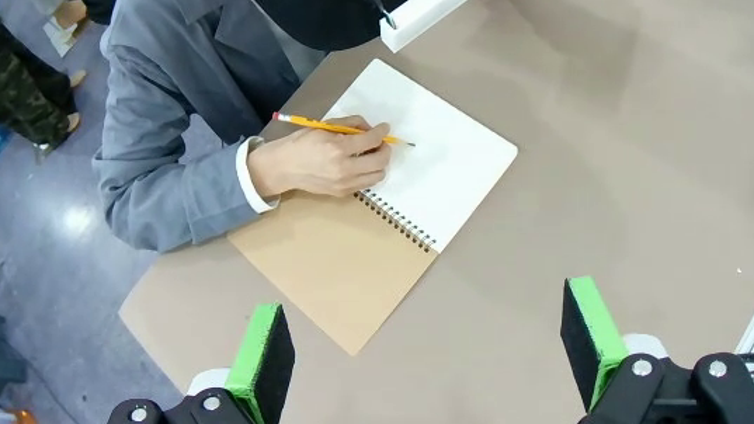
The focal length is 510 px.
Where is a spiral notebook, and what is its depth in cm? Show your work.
Position in the image: (348, 256)
Edge pixels: (291, 299), (447, 104)
Apparent size = √((447 - 291)² + (299 - 104)²) = 250 px
True size ≈ 28.0 cm
Depth = focal length · true size / apparent size = 510 · 28.0 / 250 = 57.1 cm
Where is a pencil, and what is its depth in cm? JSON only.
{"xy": [299, 121], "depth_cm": 53.1}
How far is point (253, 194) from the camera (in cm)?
53.0
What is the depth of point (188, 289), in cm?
56.4
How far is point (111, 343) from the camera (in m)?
1.478
